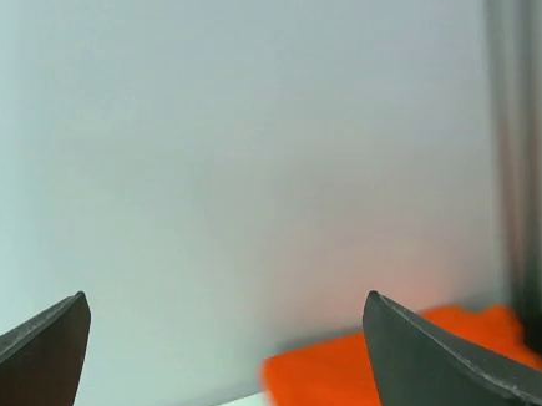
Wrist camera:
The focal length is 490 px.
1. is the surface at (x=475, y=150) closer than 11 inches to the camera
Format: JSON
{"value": false}
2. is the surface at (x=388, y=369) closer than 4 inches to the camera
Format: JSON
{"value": false}
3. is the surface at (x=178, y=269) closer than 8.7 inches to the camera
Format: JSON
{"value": false}
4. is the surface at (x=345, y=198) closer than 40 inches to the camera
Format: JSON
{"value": true}
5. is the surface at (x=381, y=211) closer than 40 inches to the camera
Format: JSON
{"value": true}
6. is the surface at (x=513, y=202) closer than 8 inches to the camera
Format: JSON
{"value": false}
